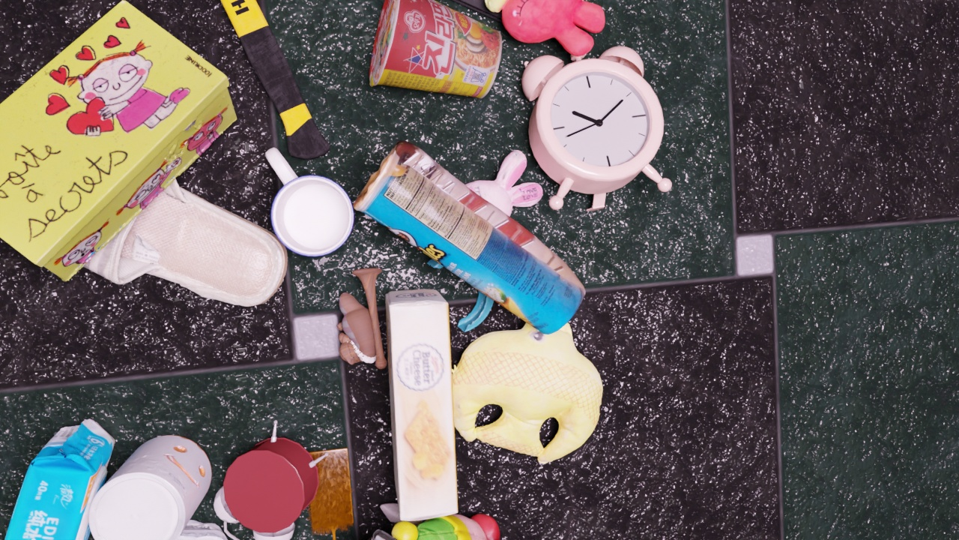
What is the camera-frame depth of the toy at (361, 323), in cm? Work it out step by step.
Opposite edges: (358, 269), (363, 362)
Actual size across the line of sight ~ 9.5 cm
Apparent size = sqrt((363 - 358)**2 + (362 - 269)**2) = 93 px
Focal length ~ 690 px
Distance from the camera = focal length * actual size / apparent size = 690 * 9.5 / 93 = 70.5 cm
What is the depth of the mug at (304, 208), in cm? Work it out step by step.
Opposite edges: (268, 149), (335, 250)
Actual size across the line of sight ~ 11.7 cm
Apparent size = sqrt((335 - 268)**2 + (250 - 149)**2) = 121 px
Distance from the camera = focal length * actual size / apparent size = 690 * 11.7 / 121 = 66.7 cm
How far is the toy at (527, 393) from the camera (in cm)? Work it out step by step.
Opposite edges: (451, 391), (603, 391)
Actual size across the line of sight ~ 15.9 cm
Apparent size = 603 - 451 = 152 px
Distance from the camera = focal length * actual size / apparent size = 690 * 15.9 / 152 = 72.2 cm
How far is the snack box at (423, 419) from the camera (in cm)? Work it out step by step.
Opposite edges: (414, 289), (426, 520)
Actual size across the line of sight ~ 22.9 cm
Apparent size = sqrt((426 - 414)**2 + (520 - 289)**2) = 231 px
Distance from the camera = focal length * actual size / apparent size = 690 * 22.9 / 231 = 68.4 cm
